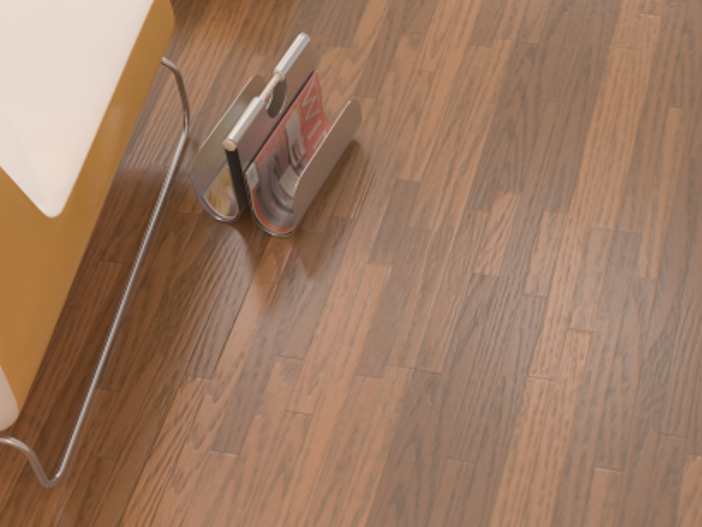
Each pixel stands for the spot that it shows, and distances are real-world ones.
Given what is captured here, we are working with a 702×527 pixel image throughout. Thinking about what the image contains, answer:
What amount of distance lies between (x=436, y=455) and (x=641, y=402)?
1.08ft

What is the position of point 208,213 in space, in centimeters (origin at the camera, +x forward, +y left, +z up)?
(269, 24, 9)

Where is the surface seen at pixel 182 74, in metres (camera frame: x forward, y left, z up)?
(2.94, 0.31, 0.36)

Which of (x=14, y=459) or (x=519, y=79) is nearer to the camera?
(x=14, y=459)

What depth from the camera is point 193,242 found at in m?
2.65

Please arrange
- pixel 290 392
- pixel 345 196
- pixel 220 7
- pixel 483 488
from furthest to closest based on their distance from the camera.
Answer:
1. pixel 220 7
2. pixel 345 196
3. pixel 290 392
4. pixel 483 488

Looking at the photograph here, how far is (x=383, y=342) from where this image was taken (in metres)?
2.47

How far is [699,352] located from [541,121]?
0.59m

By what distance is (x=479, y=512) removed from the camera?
2.24 meters

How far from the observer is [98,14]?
8.25 ft

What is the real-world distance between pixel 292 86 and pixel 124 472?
28.2 inches

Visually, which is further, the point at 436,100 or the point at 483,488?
the point at 436,100

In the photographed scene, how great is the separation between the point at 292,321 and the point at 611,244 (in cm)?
55

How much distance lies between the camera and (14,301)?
6.85 feet

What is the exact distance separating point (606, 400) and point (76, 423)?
815mm

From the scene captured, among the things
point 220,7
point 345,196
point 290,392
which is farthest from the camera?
point 220,7

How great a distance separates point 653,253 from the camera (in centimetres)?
253

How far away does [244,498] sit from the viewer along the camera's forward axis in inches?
90.6

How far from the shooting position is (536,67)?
2855mm

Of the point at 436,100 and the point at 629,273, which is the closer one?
the point at 629,273

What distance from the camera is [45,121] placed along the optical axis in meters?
2.36

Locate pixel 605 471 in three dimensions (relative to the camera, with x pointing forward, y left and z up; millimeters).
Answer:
(2258, -380, -312)

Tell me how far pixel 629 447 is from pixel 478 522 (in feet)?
0.86
